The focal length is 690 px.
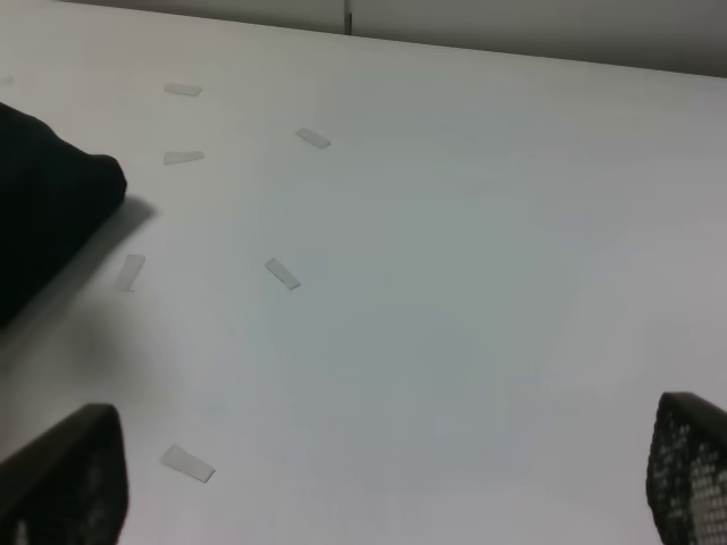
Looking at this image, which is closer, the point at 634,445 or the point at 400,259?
the point at 634,445

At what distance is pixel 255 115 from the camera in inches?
23.47

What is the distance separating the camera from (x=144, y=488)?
0.373 m

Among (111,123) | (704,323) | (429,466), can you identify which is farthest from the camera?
(111,123)

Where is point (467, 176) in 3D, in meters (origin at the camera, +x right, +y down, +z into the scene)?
(0.081, -0.077, 0.554)

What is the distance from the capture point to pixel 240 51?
660mm

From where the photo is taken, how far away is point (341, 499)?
375mm

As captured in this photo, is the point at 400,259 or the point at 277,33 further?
the point at 277,33

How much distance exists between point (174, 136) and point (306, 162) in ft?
0.370

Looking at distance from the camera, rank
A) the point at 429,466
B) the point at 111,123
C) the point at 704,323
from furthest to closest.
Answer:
the point at 111,123 → the point at 704,323 → the point at 429,466

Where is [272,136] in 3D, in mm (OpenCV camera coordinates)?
(-79, -114, 578)

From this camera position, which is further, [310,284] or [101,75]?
[101,75]

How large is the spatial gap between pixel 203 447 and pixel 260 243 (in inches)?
6.34

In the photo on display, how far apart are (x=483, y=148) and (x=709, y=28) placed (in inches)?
10.34

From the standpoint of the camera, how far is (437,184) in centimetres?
54.6

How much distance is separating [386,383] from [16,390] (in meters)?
0.218

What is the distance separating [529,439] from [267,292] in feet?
0.635

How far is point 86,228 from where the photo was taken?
469mm

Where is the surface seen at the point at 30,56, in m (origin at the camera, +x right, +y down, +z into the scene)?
(-0.309, -0.200, 0.643)

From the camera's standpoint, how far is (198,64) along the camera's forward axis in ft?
2.112

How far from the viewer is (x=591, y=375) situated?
0.433 m

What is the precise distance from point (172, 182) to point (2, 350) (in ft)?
0.577

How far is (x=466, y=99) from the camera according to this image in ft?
2.043
